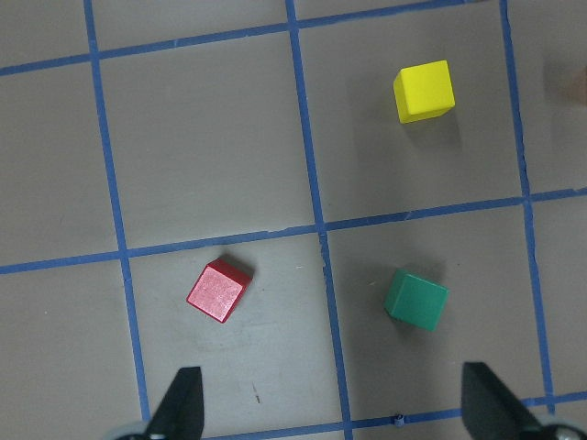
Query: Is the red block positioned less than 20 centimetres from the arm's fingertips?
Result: No
